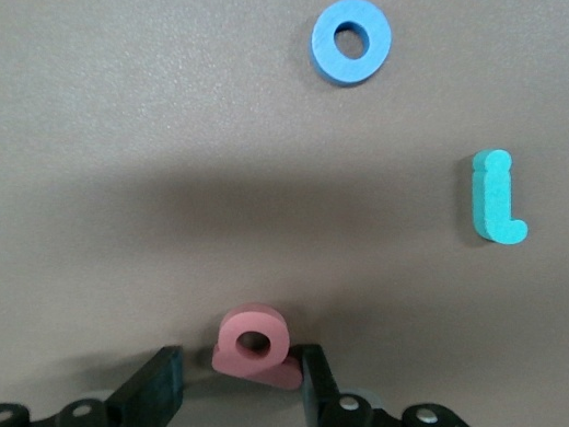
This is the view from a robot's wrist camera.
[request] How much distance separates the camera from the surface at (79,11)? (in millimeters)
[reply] 126 millimeters
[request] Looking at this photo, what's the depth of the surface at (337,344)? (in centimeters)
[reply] 15.5 centimeters
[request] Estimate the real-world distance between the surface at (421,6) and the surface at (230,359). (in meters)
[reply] 0.133 meters
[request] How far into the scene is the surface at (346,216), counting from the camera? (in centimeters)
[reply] 14.8 centimeters
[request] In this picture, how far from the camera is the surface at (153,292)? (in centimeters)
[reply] 14.4 centimeters
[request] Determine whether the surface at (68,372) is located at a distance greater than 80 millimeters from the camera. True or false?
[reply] true
